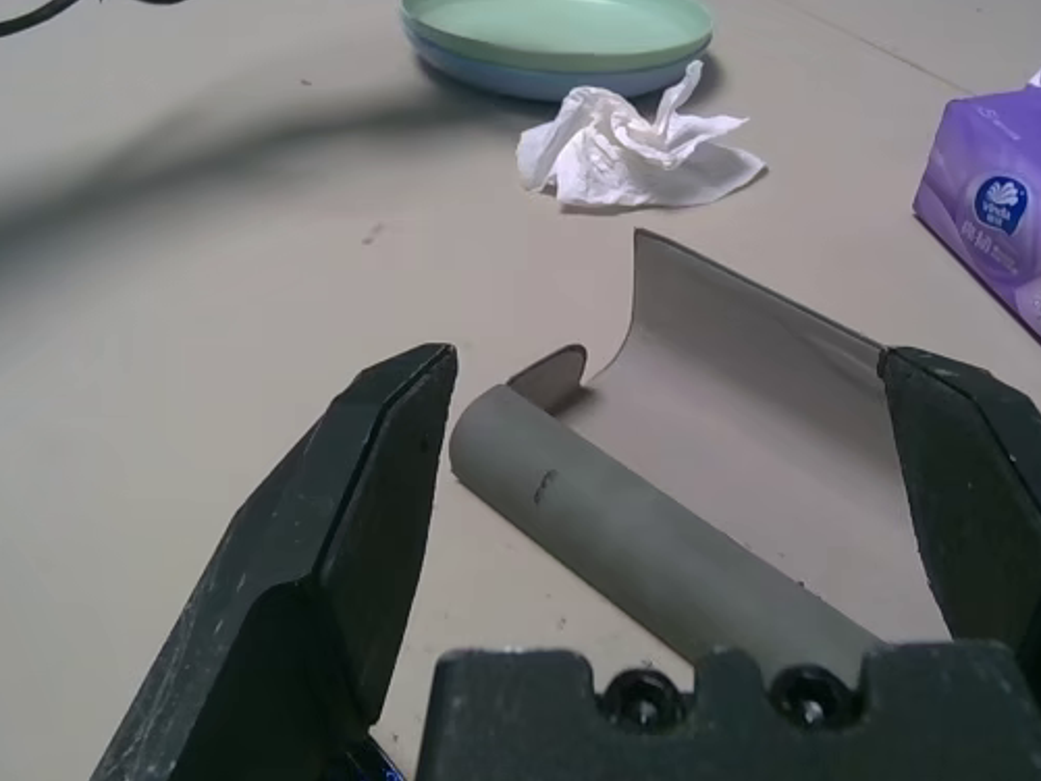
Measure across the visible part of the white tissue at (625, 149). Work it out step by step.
Real size ≈ 10.8 cm
Edge pixels: (520, 172), (743, 124)
Size in the image = √((743 - 520)² + (172 - 124)²) = 228 px
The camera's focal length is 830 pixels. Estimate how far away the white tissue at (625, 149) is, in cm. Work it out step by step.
Distance = focal length × real size / size in the image = 830 × 10.8 / 228 = 39.3 cm
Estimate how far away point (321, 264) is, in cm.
32.0
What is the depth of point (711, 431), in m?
0.265
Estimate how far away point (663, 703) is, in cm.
6.0
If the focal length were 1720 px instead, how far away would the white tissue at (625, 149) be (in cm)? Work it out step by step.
Distance = focal length × real size / size in the image = 1720 × 10.8 / 228 = 81.5 cm
